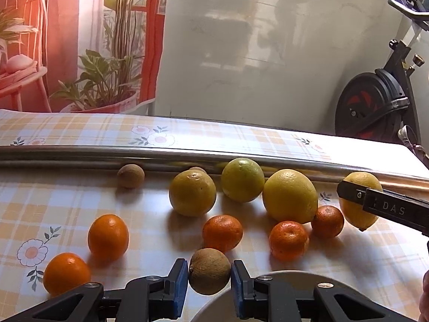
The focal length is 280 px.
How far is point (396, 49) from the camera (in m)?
0.89
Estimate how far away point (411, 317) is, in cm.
22.0
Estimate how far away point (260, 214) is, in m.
0.30
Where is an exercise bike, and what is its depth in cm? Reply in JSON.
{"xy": [383, 103], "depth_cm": 100.6}
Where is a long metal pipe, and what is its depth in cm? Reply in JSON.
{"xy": [100, 156], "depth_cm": 29.8}
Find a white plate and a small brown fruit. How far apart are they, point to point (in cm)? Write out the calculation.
White plate: pixel (209, 314), depth ≈ 18.2 cm
Small brown fruit: pixel (209, 270), depth ≈ 14.5 cm
Offset in the image plane ≈ 4.3 cm
Depth offset = 18.2 − 14.5 = 3.7 cm
Distance = √(offset in the image plane² + depth offset²) = √(4.3² + 3.7²) = 5.7 cm
